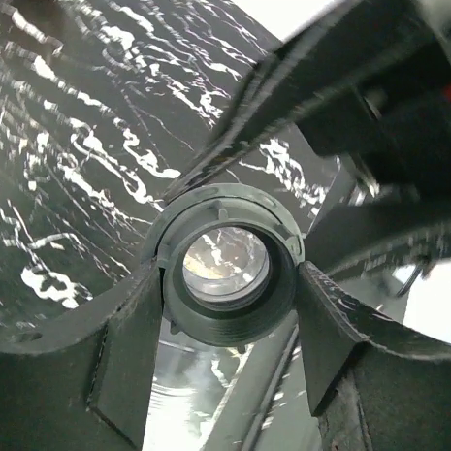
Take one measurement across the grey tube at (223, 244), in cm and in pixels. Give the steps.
Physical span ~ 6.4 cm
Edge pixels: (207, 186), (251, 343)
Span in the image = sqrt((251 - 207)**2 + (343 - 186)**2) = 163 px
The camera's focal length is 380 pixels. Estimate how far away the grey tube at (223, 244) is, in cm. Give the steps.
Distance = focal length * physical span / span in the image = 380 * 6.4 / 163 = 14.9 cm
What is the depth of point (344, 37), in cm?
11.3
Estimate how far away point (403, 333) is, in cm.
8.1
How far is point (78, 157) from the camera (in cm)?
38.1
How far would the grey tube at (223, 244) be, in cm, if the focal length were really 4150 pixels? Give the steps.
Distance = focal length * physical span / span in the image = 4150 * 6.4 / 163 = 162.9 cm
